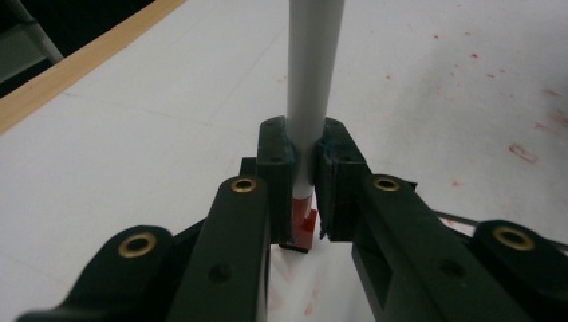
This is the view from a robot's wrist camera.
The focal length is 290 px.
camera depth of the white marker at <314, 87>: 80 millimeters.
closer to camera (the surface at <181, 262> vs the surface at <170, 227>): The surface at <181, 262>.
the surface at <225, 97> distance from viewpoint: 227 millimeters.
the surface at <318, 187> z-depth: 97 millimeters.
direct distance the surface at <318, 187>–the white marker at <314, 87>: 34 millimeters.
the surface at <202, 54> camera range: 278 millimeters.
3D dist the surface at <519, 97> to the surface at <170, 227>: 235 millimeters.
